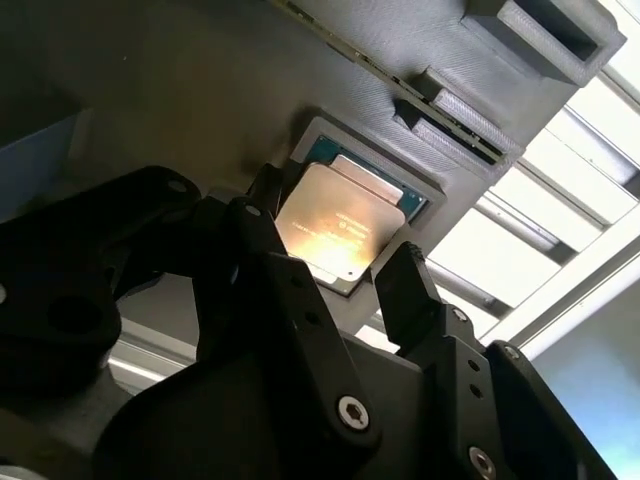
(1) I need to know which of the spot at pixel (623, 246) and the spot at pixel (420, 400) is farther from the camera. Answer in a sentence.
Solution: I think the spot at pixel (623, 246).
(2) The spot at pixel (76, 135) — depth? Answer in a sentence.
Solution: The spot at pixel (76, 135) sits about 5.6in away.
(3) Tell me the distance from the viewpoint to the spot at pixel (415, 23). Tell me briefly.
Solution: 4.9in from the camera.
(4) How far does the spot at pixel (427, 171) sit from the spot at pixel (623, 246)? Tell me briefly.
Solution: Estimated: 4.2in.
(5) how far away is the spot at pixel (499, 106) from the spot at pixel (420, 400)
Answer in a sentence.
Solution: I get 4.2in.
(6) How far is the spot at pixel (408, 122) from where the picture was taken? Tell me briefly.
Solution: About 5.0in from the camera.
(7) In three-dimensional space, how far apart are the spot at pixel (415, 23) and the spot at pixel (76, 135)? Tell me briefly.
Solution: Approximately 4.9in.
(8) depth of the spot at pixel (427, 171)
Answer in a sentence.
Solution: The camera is 5.9in from the spot at pixel (427, 171).
